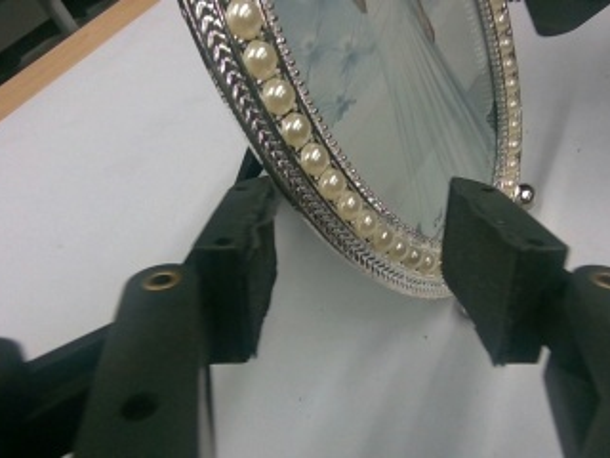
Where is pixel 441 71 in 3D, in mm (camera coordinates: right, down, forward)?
(43, -49, 126)

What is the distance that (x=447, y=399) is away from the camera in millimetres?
142

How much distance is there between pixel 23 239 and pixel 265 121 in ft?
0.707

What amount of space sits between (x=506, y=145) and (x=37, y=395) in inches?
6.41

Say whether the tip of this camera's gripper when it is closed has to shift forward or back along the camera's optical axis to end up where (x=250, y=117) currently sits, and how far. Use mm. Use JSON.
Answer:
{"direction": "back", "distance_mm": 26}

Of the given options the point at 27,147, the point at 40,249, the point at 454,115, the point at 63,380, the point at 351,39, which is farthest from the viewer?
the point at 27,147

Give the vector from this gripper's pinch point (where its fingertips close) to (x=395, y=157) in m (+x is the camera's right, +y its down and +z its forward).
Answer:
(0.012, -0.015, 0.002)

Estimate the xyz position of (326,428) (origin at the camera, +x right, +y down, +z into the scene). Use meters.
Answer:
(0.008, 0.070, 0.146)

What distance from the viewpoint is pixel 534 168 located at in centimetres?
19.1

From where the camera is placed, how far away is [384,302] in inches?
6.65

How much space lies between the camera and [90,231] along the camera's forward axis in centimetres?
23.0

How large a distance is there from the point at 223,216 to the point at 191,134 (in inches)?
7.47

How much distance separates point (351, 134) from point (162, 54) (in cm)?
28.9

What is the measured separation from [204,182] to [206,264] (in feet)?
0.537

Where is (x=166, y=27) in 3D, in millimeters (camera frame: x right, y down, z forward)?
(-117, -172, 361)

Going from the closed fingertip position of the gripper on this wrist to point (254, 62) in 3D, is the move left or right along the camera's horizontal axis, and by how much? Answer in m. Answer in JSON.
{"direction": "left", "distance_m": 0.022}

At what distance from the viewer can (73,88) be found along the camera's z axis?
329 millimetres

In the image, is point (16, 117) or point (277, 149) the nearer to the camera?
point (277, 149)

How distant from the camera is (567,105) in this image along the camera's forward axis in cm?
21.1

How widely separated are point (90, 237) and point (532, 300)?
219 mm

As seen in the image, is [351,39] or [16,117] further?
[16,117]

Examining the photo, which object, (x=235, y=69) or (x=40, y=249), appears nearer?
(x=235, y=69)

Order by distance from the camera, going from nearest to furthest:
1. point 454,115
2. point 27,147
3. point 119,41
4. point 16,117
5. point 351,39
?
point 351,39 → point 454,115 → point 27,147 → point 16,117 → point 119,41

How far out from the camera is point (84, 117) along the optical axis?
0.985 ft

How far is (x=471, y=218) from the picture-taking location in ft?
0.278

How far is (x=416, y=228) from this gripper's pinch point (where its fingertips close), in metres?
0.021

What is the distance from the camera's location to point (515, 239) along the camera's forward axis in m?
0.075
